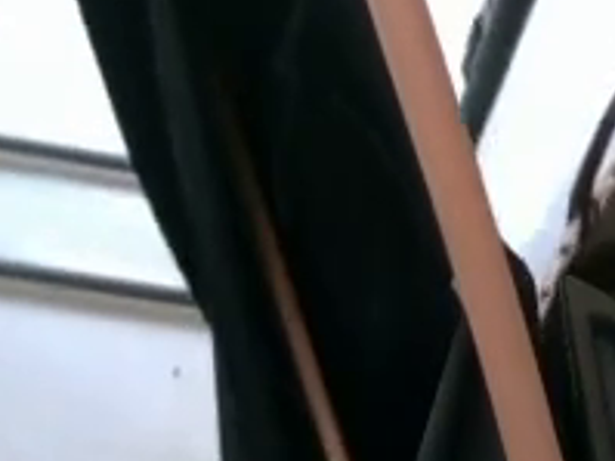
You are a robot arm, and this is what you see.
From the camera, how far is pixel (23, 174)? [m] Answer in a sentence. Relative to the camera, pixel (23, 174) sits at a depth of 1.293 m.
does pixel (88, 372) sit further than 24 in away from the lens yes
